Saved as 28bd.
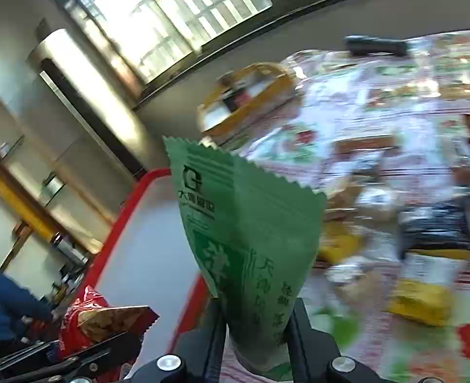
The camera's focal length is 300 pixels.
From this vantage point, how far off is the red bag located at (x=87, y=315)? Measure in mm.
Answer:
187
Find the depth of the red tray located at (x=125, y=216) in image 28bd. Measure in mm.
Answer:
446
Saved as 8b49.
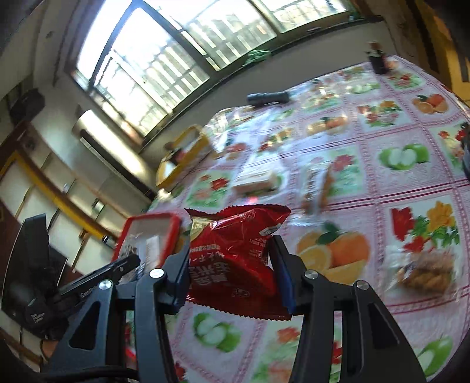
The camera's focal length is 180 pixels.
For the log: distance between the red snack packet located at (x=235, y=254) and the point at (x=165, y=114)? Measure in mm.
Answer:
2018
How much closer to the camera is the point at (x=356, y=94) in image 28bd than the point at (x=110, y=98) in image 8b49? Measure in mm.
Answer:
1142
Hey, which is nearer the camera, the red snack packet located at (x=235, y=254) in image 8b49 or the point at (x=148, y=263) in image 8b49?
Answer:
red snack packet located at (x=235, y=254) in image 8b49
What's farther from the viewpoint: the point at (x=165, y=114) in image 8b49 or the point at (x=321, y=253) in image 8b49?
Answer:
point at (x=165, y=114) in image 8b49
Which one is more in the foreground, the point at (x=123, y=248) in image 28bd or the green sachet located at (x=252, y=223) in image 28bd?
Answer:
green sachet located at (x=252, y=223) in image 28bd
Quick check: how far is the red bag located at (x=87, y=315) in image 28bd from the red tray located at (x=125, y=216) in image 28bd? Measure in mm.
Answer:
270
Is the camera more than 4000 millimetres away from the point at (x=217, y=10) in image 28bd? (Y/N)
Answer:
N
